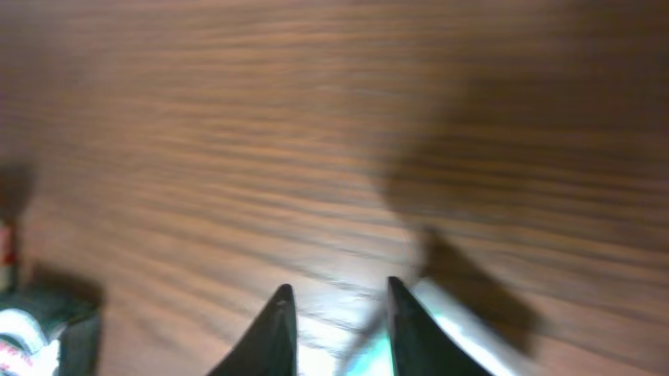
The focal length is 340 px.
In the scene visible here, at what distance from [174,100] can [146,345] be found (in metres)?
0.13

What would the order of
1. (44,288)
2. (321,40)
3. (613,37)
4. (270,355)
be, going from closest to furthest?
(270,355) → (613,37) → (321,40) → (44,288)

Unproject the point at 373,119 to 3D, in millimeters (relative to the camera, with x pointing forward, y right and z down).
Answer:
(145, 18, -29)

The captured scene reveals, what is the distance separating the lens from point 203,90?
17.0 cm

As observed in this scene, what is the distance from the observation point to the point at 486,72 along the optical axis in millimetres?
131

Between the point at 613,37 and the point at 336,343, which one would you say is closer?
the point at 613,37

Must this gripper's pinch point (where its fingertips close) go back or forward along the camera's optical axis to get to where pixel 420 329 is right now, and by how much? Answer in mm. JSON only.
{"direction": "back", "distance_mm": 28}

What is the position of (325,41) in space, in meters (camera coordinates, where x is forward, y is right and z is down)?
(0.151, -0.003, -0.065)

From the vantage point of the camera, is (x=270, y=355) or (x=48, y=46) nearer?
(x=270, y=355)

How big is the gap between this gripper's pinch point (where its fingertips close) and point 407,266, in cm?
5.7

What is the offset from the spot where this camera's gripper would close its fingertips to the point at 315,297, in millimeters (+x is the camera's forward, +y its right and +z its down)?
(60, -7, 16)

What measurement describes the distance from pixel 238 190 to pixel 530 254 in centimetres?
12.9

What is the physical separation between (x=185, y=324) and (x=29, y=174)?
14.2 cm

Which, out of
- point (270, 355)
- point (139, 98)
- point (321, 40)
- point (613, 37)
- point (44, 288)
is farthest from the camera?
point (44, 288)

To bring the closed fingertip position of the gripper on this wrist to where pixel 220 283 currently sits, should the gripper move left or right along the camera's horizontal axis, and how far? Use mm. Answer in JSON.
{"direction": "left", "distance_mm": 56}

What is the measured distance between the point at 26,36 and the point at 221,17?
14.0 centimetres

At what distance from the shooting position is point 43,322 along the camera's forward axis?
177mm

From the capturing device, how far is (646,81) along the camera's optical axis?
0.12 meters

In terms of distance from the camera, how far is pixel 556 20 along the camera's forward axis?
124mm

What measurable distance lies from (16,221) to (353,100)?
23.0cm

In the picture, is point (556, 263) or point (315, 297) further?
point (315, 297)

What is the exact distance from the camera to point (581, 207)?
123 mm

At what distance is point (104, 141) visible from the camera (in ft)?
0.63

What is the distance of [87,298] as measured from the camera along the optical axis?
0.650 ft

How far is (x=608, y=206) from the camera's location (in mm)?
120

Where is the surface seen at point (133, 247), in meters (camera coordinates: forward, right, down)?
(0.187, -0.110, 0.033)

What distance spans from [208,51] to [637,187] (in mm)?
189
